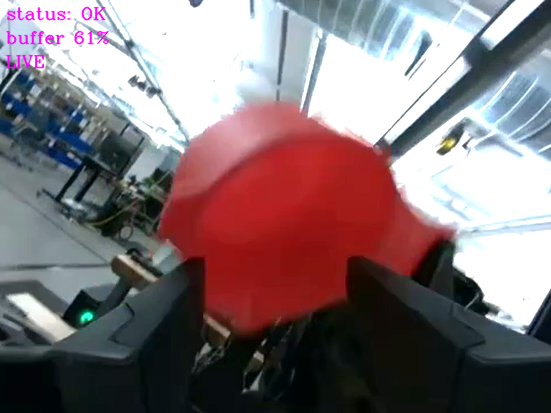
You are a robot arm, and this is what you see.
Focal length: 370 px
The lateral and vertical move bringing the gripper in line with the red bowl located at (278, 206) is 0mm left and 15mm up.
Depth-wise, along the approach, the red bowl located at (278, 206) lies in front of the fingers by 16mm.
